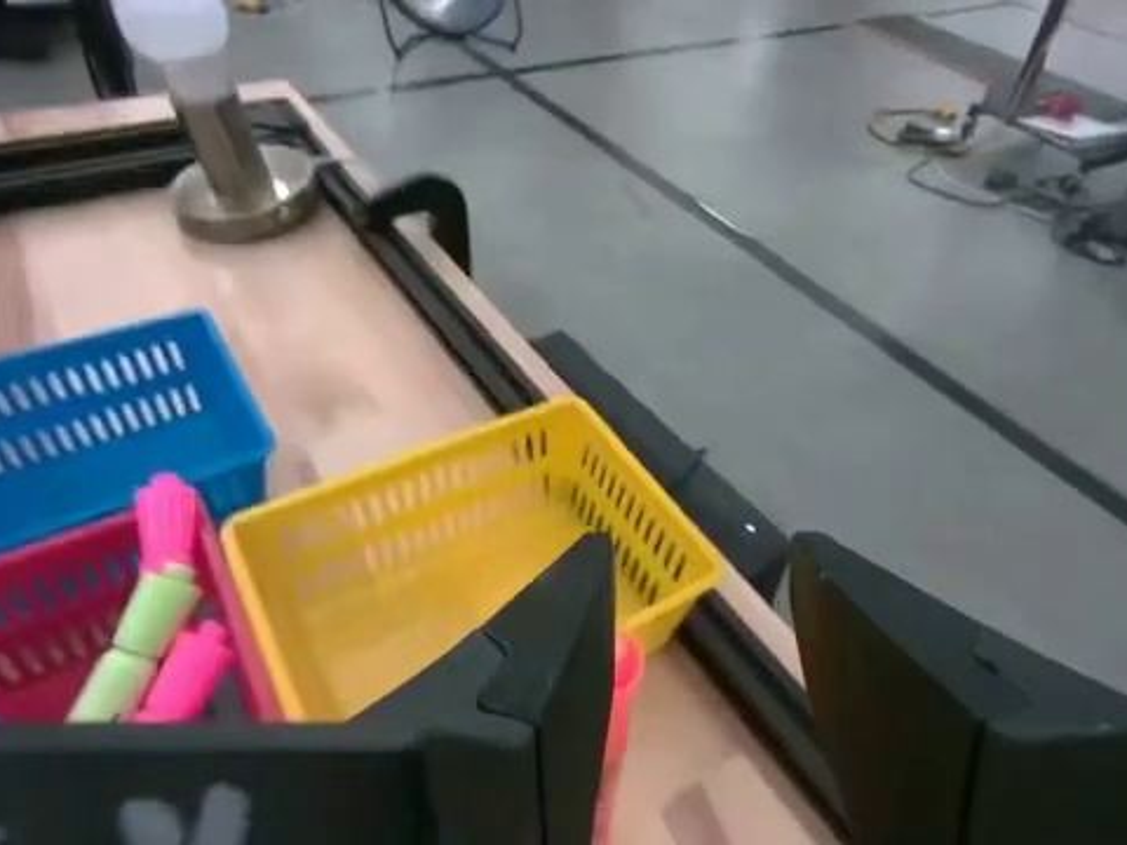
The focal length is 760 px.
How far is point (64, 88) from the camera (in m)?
2.599
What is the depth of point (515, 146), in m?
2.632
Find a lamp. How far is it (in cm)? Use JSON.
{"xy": [231, 142], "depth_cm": 49.0}
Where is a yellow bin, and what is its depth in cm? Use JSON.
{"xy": [466, 564], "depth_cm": 33.4}
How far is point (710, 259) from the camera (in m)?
2.197
